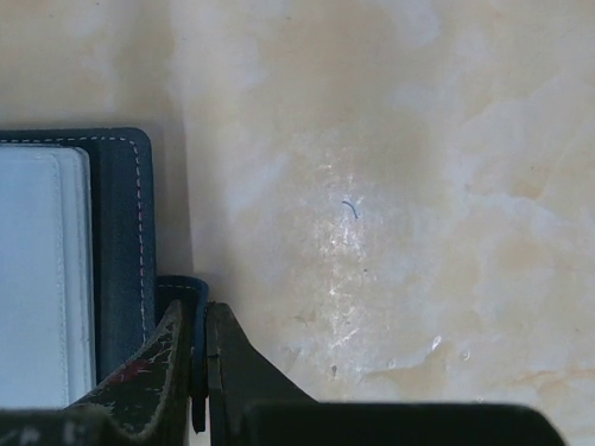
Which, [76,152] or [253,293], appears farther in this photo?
[253,293]

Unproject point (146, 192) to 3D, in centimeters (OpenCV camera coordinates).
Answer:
(-4.2, -0.8, 13.9)

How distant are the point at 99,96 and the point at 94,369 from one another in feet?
0.25

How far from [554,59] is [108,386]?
145 mm

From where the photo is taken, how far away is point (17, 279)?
13.0 cm

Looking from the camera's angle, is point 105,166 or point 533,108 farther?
point 533,108

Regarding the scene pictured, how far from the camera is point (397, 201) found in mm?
155

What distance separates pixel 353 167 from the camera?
15.1 cm

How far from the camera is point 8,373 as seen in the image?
134 mm

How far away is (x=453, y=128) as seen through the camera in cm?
15.4

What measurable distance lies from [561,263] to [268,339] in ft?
0.30

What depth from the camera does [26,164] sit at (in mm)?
126

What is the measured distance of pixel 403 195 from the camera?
0.15 meters

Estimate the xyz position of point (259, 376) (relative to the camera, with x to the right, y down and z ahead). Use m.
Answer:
(-0.007, 0.027, 0.090)

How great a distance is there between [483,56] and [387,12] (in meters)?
0.03

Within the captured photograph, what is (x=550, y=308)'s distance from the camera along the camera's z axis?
168 mm

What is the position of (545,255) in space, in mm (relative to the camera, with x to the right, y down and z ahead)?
(73, 10, 165)

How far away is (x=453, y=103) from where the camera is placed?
0.502ft

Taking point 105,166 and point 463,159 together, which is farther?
point 463,159

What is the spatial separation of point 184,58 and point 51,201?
0.05 m
